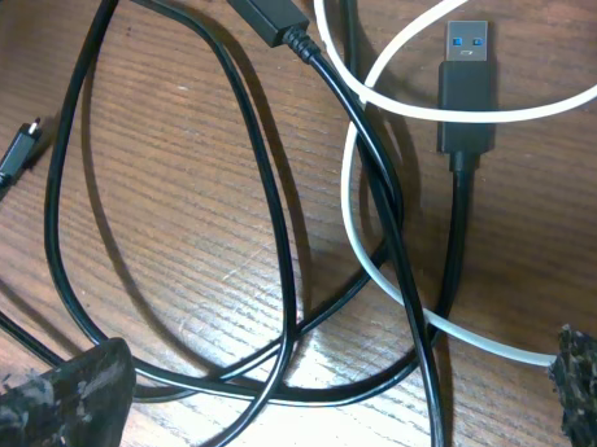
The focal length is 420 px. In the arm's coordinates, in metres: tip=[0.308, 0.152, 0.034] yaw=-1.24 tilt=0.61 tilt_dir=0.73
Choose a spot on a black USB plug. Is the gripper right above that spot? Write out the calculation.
Black USB plug: at (467, 70)
Where the gripper would land: (372, 355)
Offset right in the image ≈ 0.032 m
Offset up in the image ≈ 0.087 m
Image right, in the arm's axes = (cos(yaw), sin(yaw)) = (cos(-1.24), sin(-1.24)) = (0.325, -0.946)
Image up, in the arm's axes = (-sin(yaw), cos(yaw)) = (0.946, 0.325)
Move = offset right · image right + offset up · image up = 0.032 · (0.325, -0.946) + 0.087 · (0.946, 0.325) = (0.093, -0.002) m
New position = tip + move = (0.308, 0.152) + (0.093, -0.002) = (0.401, 0.150) m
Length of the move = √(0.093² + (-0.002)²) = 0.093 m
Lined up (within 0.02 m)? 0.093 ≥ 0.02, so no
